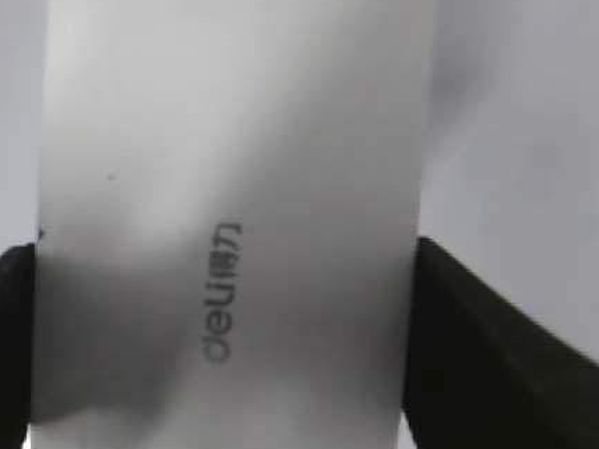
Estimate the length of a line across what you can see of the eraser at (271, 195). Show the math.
True size ≈ 5.9 cm
Edge pixels: (40, 185), (418, 202)
Apparent size = sqrt((418 - 40)^2 + (202 - 185)^2) = 378 px
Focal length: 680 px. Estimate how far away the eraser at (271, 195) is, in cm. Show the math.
Depth = focal length * true size / apparent size = 680 * 5.9 / 378 = 10.6 cm
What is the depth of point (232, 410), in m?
0.11
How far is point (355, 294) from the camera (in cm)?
10.6
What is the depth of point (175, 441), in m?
0.11
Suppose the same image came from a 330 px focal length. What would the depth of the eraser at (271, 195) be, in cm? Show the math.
Depth = focal length * true size / apparent size = 330 * 5.9 / 378 = 5.2 cm
